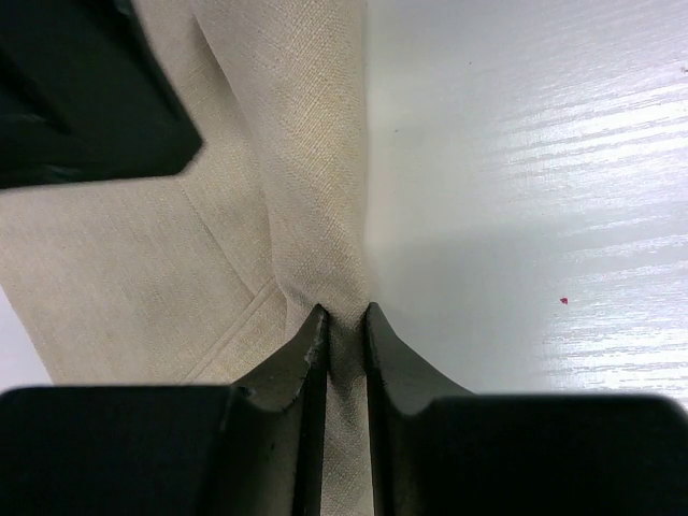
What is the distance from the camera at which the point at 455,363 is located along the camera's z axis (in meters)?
0.15

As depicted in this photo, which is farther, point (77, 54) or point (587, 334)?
point (587, 334)

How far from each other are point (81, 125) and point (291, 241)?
2.99 inches

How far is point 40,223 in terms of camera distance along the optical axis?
225mm

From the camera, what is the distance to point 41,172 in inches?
2.85

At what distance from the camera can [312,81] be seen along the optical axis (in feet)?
0.43

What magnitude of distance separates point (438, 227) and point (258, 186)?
0.07 m

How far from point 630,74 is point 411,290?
92mm

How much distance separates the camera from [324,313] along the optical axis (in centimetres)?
13.8

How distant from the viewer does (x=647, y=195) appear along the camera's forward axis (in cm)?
12.0

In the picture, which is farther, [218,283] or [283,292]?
[218,283]

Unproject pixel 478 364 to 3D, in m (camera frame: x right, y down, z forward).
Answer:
(0.044, 0.036, 0.143)

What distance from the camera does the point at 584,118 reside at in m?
0.12

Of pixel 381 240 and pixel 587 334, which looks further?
pixel 381 240

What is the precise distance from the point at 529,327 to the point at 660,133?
6.7 cm

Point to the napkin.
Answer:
(313, 161)

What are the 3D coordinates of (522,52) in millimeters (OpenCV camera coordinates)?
(54, -64, 129)

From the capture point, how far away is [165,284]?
0.636ft
